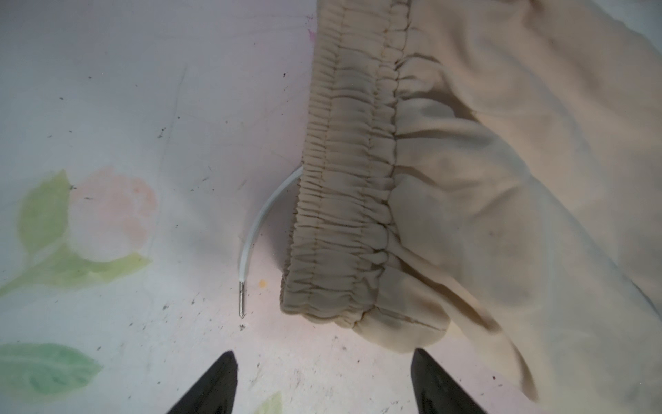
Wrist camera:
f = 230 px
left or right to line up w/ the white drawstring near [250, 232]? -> Left.
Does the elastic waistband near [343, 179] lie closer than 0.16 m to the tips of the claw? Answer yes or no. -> Yes.
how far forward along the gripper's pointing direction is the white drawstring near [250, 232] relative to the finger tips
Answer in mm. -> Estimated 59 mm.
